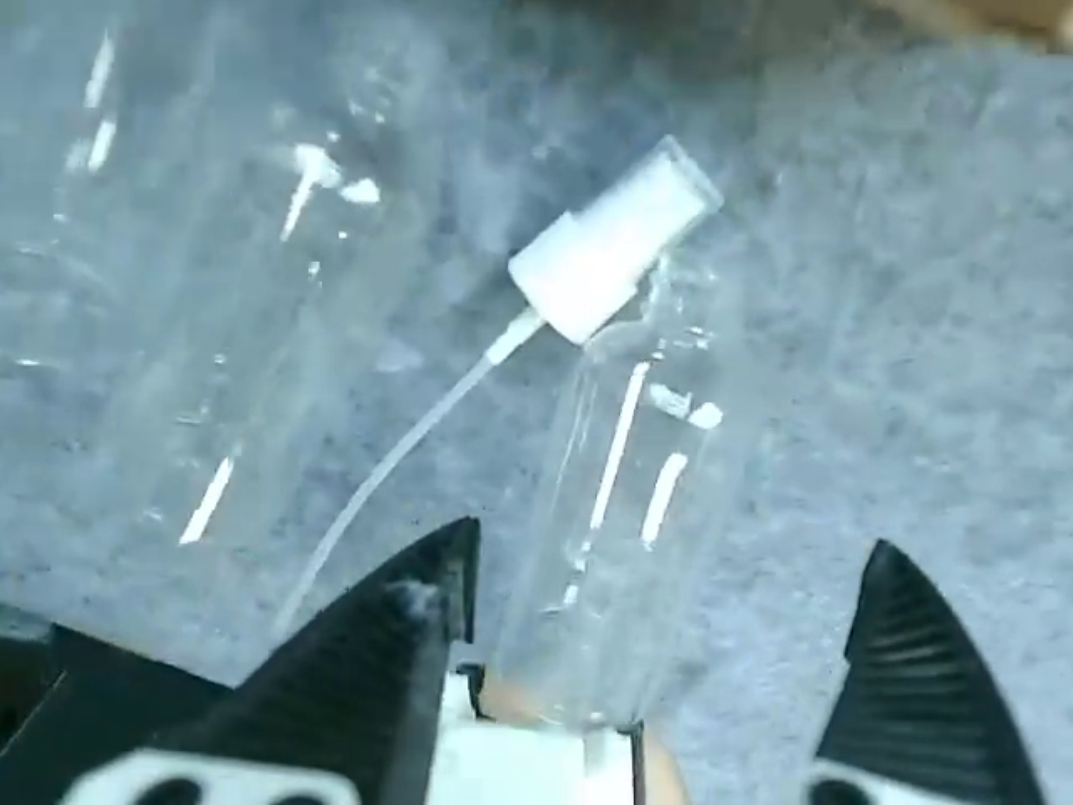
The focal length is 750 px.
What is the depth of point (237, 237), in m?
0.166
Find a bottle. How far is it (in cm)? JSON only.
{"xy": [654, 435], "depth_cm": 18.4}
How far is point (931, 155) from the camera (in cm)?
15.2
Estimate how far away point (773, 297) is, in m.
0.167
